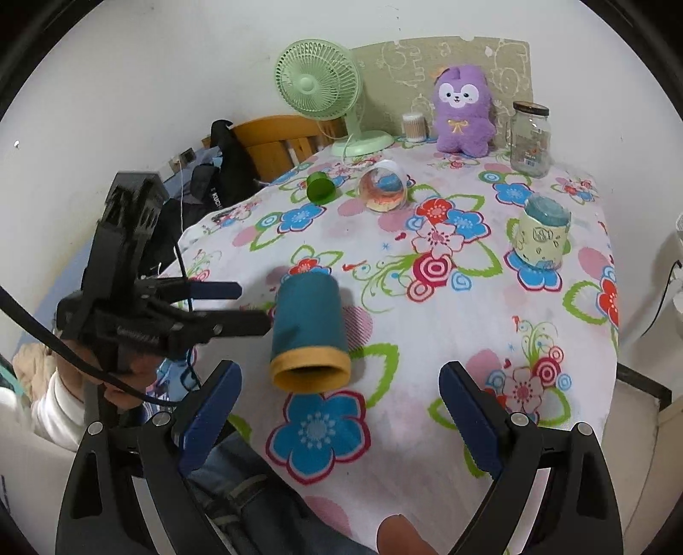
The green fan at pixel (325, 90) is more remote from the camera than the pale cup at pixel (539, 235) by 235 millimetres.
The distance separating the green fan at pixel (325, 90) and the pale cup at pixel (539, 235) is roughly 504 millimetres.
The camera sees the green cup at pixel (320, 188) at a depth of 449 millimetres.
